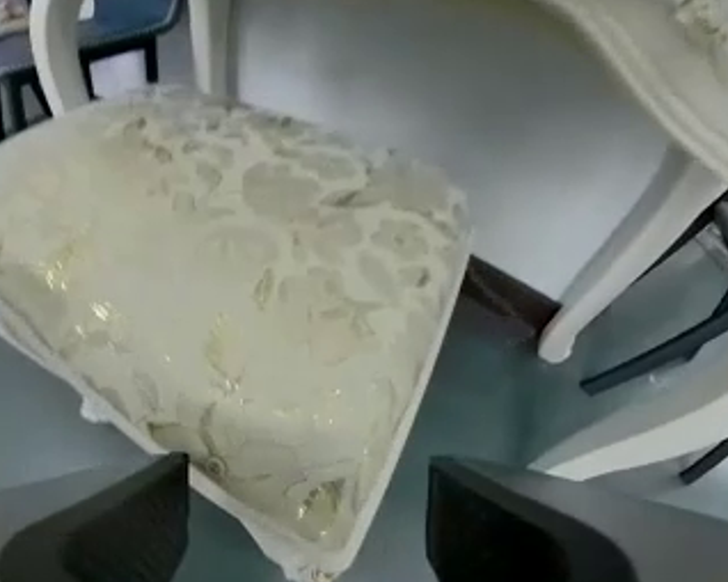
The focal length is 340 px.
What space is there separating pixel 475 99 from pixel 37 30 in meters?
0.700

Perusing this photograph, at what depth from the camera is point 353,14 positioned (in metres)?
0.558

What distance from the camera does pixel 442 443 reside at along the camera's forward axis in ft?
1.541

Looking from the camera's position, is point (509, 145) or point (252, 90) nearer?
point (509, 145)

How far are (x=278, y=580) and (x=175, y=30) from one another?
41.47 inches

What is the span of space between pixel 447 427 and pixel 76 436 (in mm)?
515

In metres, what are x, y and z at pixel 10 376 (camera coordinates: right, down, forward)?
(-0.523, 0.136, 0.352)

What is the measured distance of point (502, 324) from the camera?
63.7 cm

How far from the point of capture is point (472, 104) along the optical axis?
57.2cm

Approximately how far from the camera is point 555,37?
44.9cm

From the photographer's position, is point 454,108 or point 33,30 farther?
point 454,108

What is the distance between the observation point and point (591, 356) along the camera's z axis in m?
0.633

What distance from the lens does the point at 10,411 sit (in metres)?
0.323

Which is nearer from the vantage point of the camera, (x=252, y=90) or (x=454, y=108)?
(x=454, y=108)

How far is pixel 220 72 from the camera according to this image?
665 mm

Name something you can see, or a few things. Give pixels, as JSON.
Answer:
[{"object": "stool", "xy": [204, 312]}]

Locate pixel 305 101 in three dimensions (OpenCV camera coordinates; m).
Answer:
(-0.125, -0.433, 0.719)

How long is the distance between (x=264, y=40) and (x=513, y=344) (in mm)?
830
